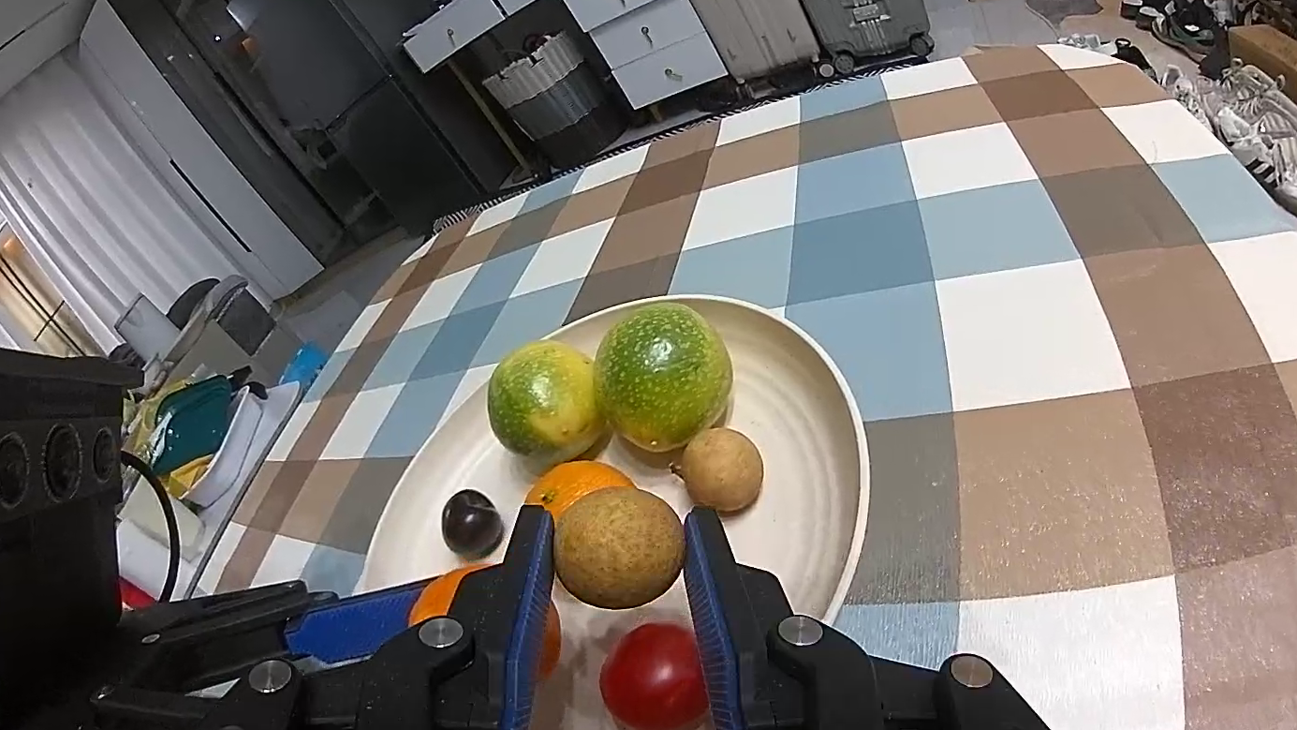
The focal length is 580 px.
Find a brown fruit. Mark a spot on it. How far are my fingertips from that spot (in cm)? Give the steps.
Where the fingertips would meet: at (620, 543), depth ≈ 12.9 cm
Brown fruit: at (721, 469), depth ≈ 17.6 cm
Ahead = object depth - fingertip depth = 17.6 - 12.9 = 4.7 cm
Right of the fingertips ≈ 3.2 cm
Down from the fingertips ≈ -1.0 cm
Straight-line distance = √(ahead² + right² + down²) = √(4.7² + 3.2² + (-1.0)²) = 5.8 cm
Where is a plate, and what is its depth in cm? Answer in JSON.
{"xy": [800, 531], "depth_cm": 16.6}
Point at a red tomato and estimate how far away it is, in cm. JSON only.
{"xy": [648, 676], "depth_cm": 13.1}
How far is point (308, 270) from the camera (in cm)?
318.5
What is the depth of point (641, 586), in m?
0.12
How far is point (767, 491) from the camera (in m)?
0.18
